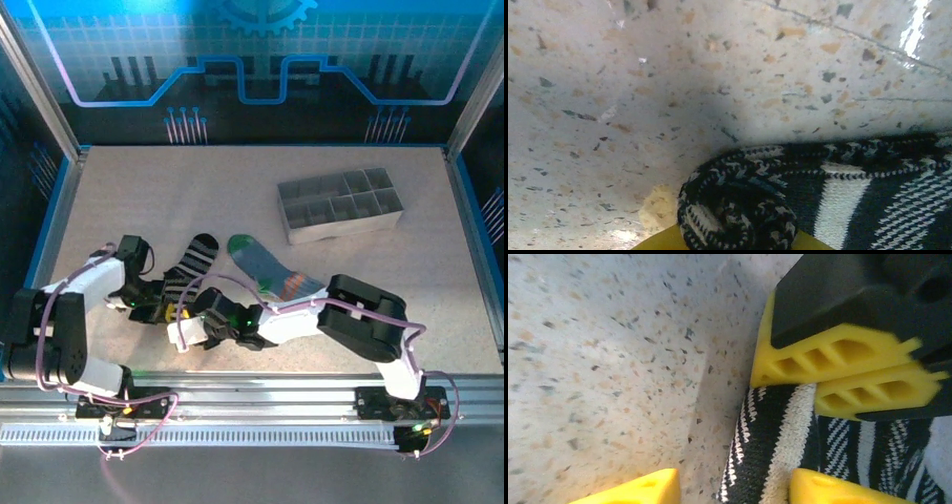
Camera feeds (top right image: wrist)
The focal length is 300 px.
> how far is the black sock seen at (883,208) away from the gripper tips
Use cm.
4.5
